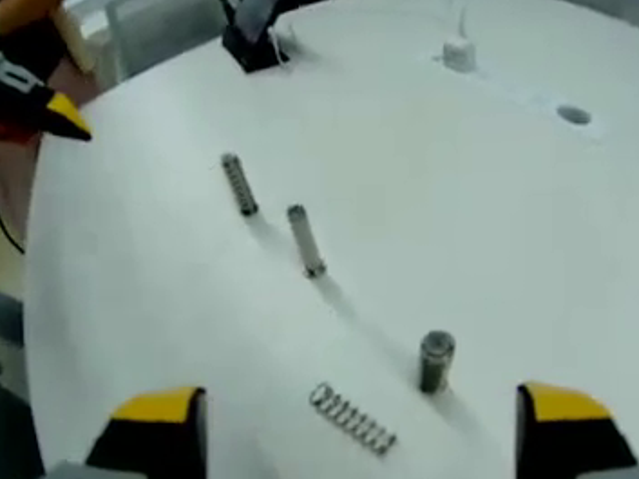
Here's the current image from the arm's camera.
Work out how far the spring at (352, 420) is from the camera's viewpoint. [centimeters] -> 19.3
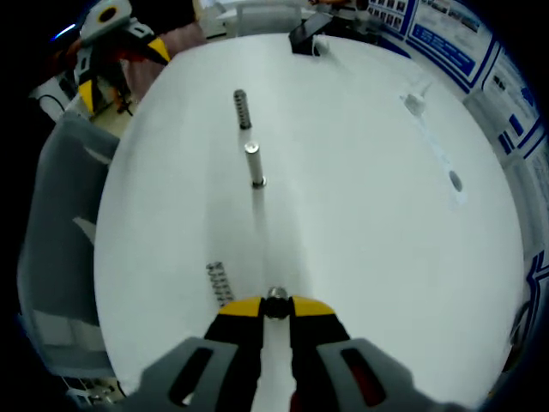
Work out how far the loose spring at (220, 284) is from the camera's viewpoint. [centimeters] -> 15.0
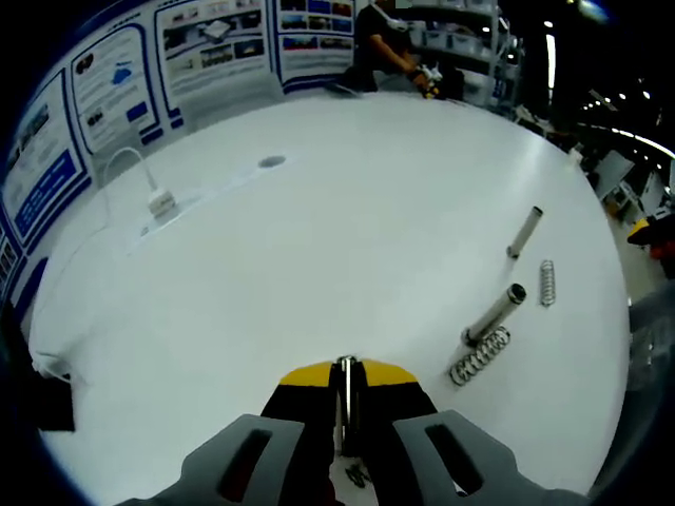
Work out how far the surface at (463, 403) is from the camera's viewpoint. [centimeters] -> 10.1
